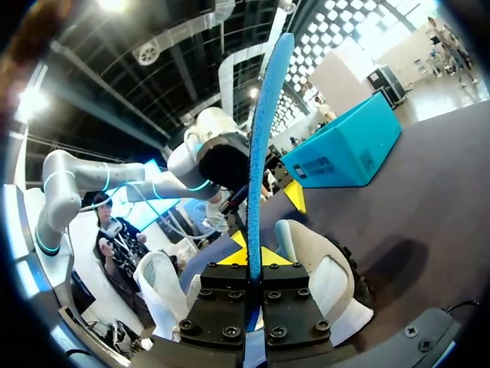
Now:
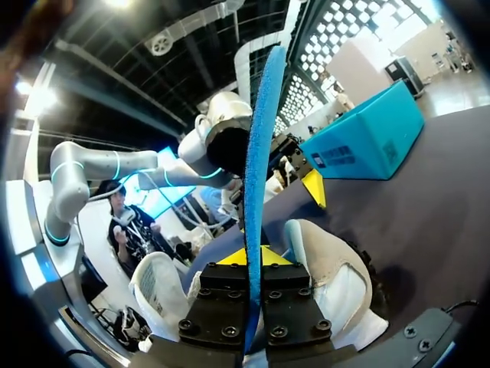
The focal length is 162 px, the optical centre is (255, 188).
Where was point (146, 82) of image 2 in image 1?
[132, 92]
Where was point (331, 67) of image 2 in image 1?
[314, 78]
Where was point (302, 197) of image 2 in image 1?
[284, 206]
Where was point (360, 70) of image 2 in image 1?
[342, 80]
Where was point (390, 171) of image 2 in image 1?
[367, 178]
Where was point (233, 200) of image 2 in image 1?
[223, 210]
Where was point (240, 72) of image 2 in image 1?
[224, 84]
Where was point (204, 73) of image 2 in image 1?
[189, 84]
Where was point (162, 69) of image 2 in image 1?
[148, 79]
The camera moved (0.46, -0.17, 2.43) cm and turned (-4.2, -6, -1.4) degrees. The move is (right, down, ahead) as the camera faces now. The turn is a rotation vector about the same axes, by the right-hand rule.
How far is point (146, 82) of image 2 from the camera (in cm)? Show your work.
Same point in image 1: (132, 92)
Lens distortion: too large to triangulate
Depth ~ 317.2 cm
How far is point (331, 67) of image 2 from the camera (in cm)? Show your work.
Same point in image 1: (314, 78)
Lens distortion: too large to triangulate
Depth ~ 395.3 cm
